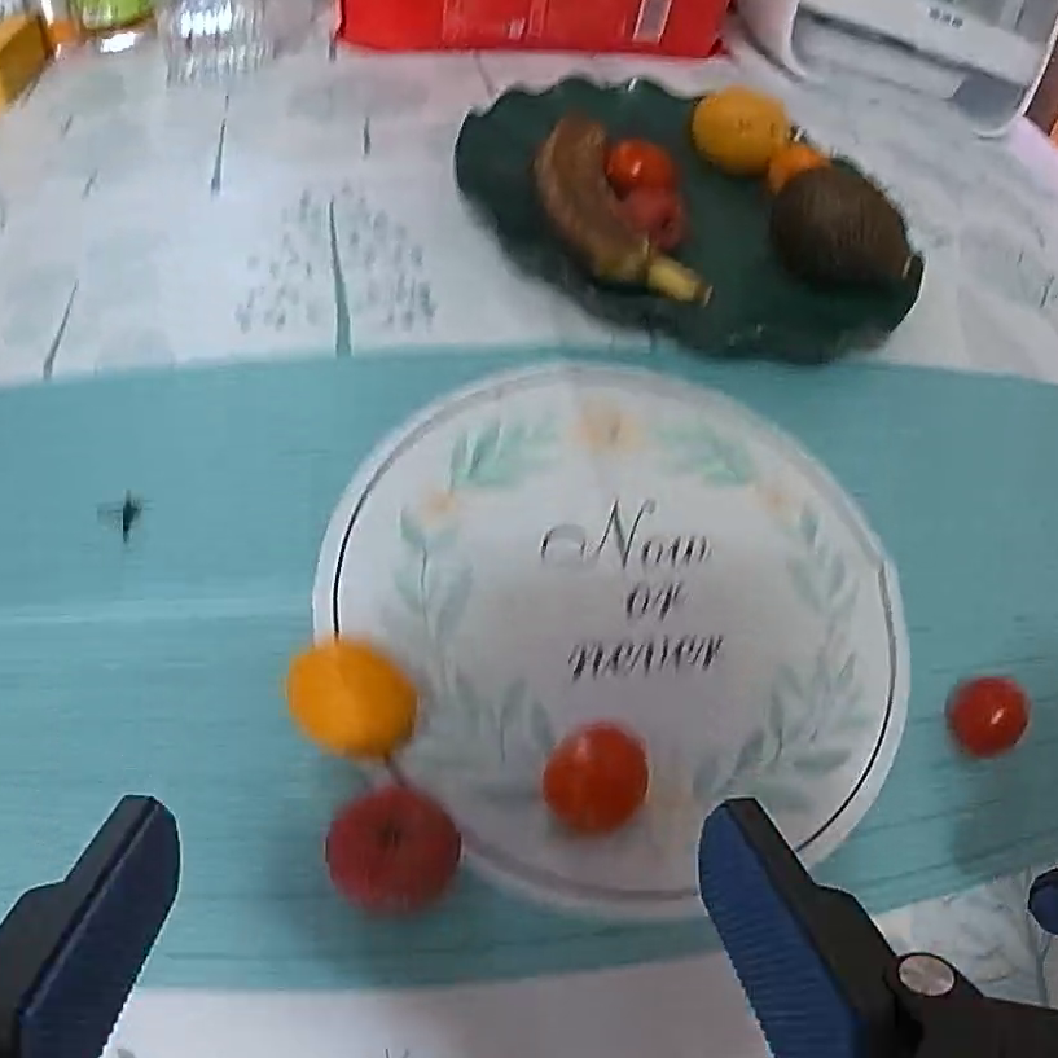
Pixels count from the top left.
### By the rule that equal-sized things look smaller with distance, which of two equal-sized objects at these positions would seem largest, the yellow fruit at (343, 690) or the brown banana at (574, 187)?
the yellow fruit

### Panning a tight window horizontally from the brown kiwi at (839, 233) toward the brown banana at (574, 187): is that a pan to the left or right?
left

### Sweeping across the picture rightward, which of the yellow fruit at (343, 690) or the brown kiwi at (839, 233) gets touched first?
the yellow fruit

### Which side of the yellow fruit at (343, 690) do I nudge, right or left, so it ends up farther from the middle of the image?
right

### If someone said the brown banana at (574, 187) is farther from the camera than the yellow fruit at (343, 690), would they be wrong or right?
right

